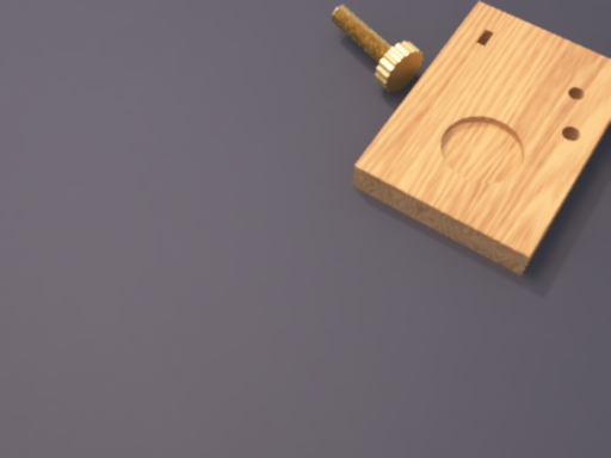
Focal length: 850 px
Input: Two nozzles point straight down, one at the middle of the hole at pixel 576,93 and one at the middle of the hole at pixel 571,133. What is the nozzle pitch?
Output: approx. 2.9 centimeters
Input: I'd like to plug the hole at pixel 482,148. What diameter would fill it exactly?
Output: approx. 4.4 centimeters
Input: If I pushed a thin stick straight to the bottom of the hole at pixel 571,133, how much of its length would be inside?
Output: approx. 1.0 centimeters
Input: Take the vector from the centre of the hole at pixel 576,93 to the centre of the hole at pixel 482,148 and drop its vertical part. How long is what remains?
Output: approx. 6.7 centimeters
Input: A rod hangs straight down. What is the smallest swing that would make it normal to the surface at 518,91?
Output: approx. 0 deg
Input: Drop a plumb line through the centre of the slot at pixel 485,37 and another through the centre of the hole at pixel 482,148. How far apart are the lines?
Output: approx. 8.0 centimeters
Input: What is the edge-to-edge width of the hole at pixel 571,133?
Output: approx. 1.0 centimeters
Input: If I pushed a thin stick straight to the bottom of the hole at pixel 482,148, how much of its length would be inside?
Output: approx. 0.5 centimeters
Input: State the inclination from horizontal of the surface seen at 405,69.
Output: approx. 90 deg
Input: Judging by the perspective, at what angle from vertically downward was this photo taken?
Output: approx. 31 deg
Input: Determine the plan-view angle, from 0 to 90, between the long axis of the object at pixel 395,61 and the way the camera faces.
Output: approx. 39 deg
